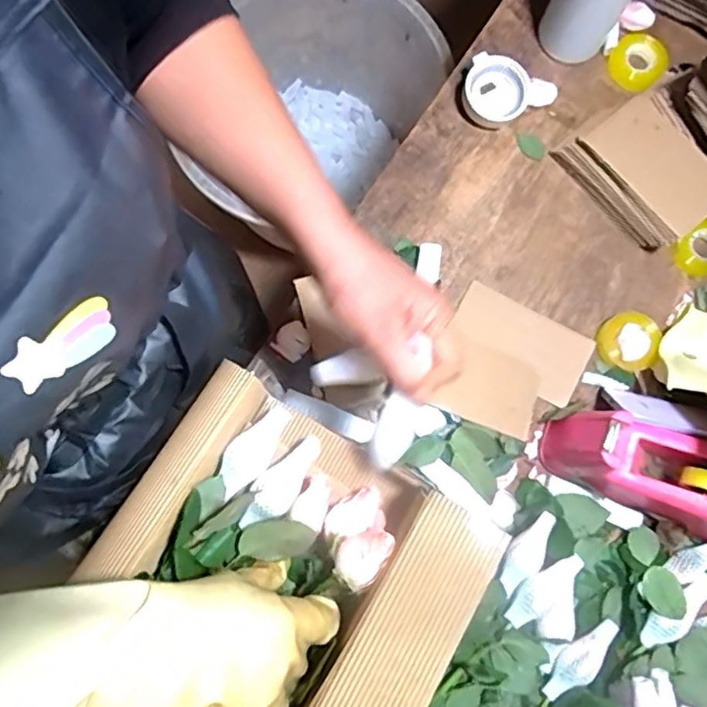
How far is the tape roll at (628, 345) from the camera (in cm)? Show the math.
Edges: (594, 338), (661, 338)
Real span ≈ 6.5 cm
Apparent span = 661 - 594 = 67 px
Focal length ≈ 610 px
Depth = focal length * real span / apparent span = 610 * 6.5 / 67 = 59.2 cm
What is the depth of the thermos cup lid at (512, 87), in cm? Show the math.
Edges: (461, 89), (557, 89)
Real span ≈ 10.0 cm
Apparent span = 557 - 461 = 96 px
Depth = focal length * real span / apparent span = 610 * 10.0 / 96 = 63.5 cm
